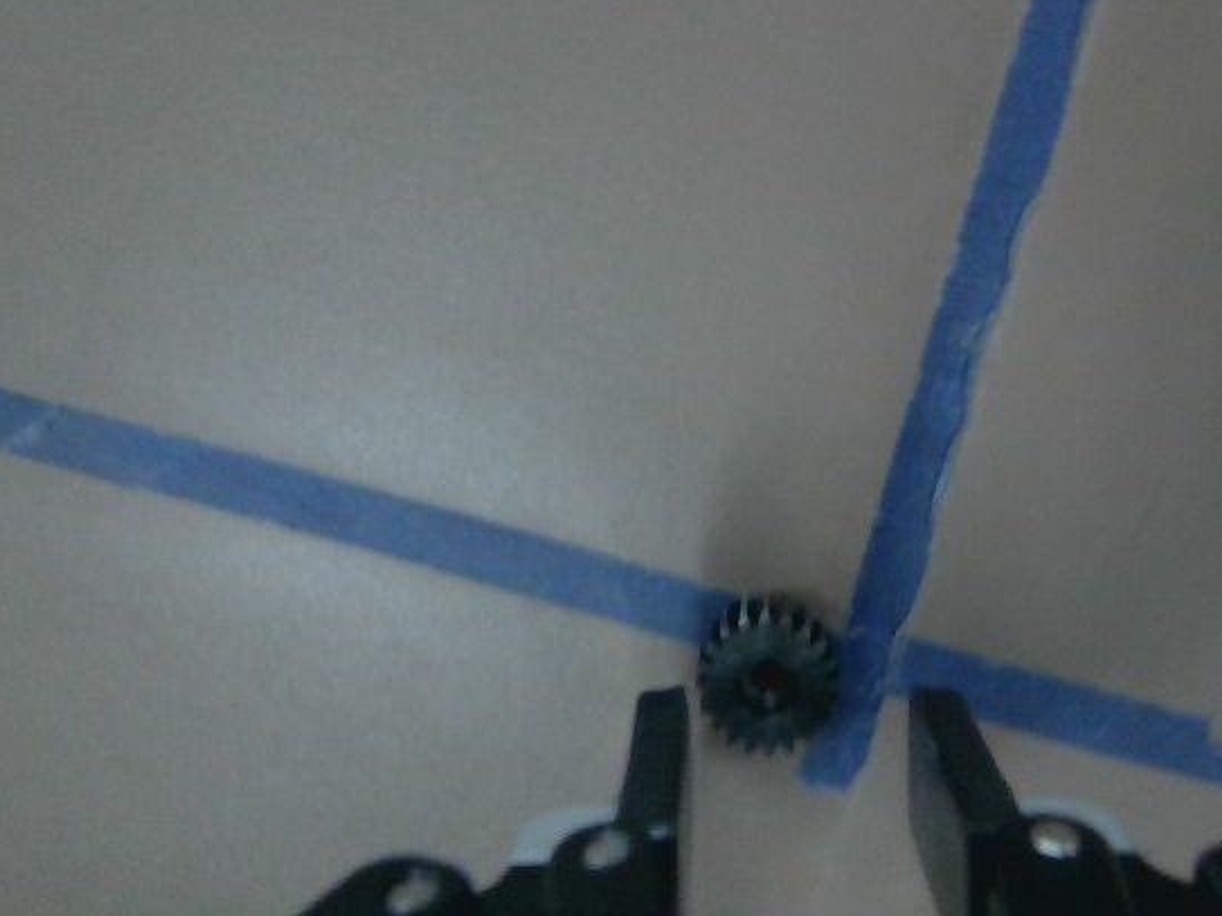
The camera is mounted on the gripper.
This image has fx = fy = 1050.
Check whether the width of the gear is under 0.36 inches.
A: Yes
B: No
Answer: B
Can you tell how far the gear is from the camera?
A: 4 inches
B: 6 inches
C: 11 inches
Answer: B
